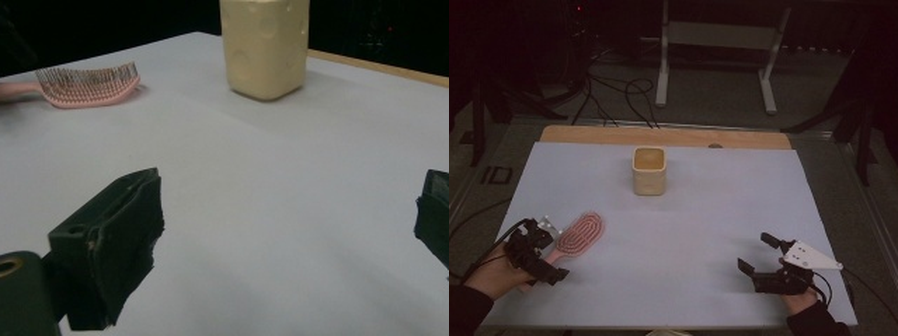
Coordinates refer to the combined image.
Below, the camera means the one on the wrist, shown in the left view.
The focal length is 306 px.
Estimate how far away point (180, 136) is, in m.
0.310
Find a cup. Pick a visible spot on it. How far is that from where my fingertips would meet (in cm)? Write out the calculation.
Where the fingertips would meet: at (281, 185), depth: about 11.2 cm
Cup: at (266, 46), depth: about 32.1 cm
Ahead = object depth - fingertip depth = 32.1 - 11.2 = 20.9 cm
Right of the fingertips: about 0.0 cm
Down from the fingertips: about -13.4 cm
Total distance = sqrt(ahead^2 + right^2 + down^2) = sqrt(20.9^2 + 0.0^2 + (-13.4)^2) = 24.8 cm
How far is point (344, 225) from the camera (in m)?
0.204
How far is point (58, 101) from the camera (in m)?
0.372
